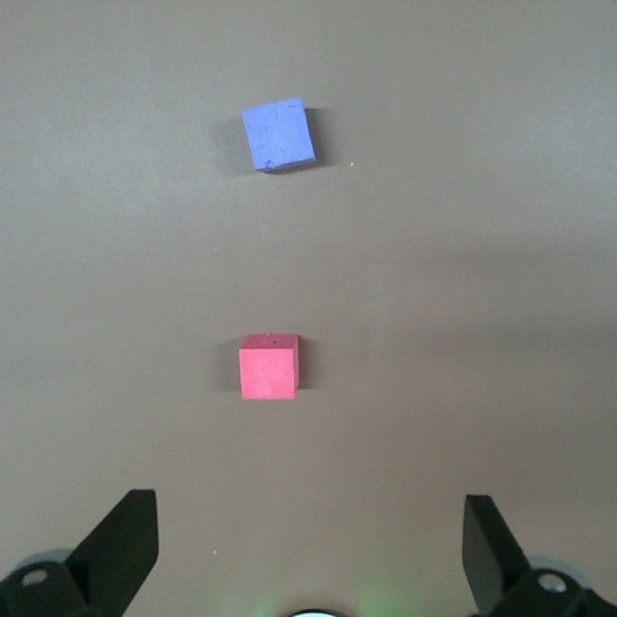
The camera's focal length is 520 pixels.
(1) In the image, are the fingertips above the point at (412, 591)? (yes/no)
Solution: Yes.
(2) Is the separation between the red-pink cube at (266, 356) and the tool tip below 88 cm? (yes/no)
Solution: Yes.
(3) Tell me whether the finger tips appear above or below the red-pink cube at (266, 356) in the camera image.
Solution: Below.
